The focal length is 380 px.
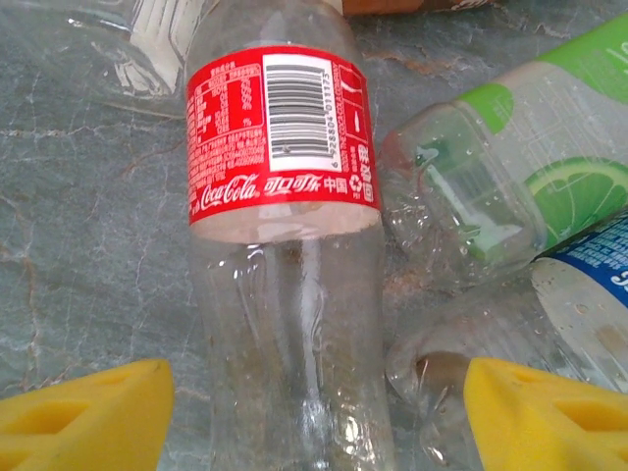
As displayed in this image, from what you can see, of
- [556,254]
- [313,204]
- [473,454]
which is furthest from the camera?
[473,454]

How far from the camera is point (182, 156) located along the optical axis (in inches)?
6.44

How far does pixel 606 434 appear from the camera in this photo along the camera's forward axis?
0.060 metres

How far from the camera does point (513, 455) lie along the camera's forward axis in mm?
73

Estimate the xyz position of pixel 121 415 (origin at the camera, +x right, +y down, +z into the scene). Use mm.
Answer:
(-37, 34, 71)

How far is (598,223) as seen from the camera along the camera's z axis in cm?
11.9

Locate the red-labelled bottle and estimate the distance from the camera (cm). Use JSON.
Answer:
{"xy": [286, 137], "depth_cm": 10.0}

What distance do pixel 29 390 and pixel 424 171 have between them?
16.4cm

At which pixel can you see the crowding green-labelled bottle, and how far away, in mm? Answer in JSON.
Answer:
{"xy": [510, 187], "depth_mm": 106}

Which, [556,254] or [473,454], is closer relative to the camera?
[556,254]

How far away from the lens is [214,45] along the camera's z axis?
108 mm

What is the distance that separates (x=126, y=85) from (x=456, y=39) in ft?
0.485

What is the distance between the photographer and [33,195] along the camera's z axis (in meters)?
0.158

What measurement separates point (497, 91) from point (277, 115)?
0.212ft

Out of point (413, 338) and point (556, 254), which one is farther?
point (413, 338)

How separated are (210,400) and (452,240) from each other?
0.108 m

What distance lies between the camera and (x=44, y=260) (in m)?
0.154

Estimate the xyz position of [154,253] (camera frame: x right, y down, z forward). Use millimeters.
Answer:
(-67, 9, 156)

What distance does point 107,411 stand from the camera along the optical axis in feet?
0.219
